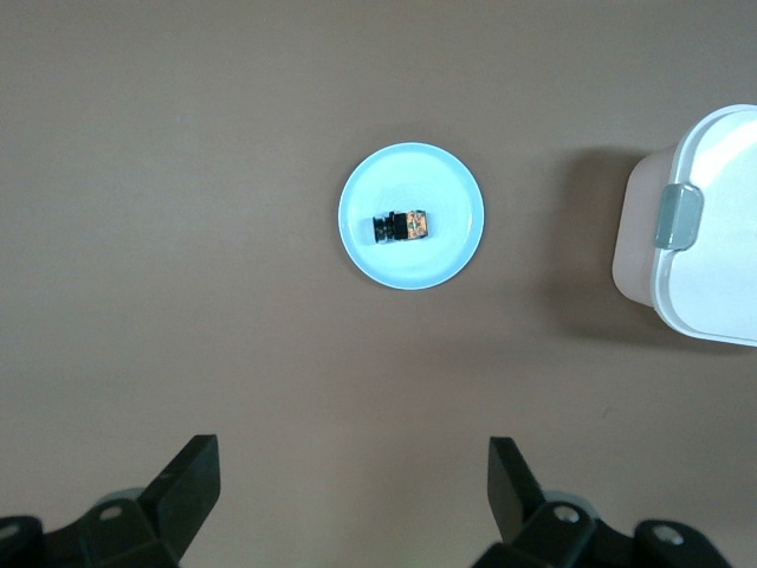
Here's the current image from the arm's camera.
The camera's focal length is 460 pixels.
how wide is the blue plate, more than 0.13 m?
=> yes
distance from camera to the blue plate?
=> 0.593 m
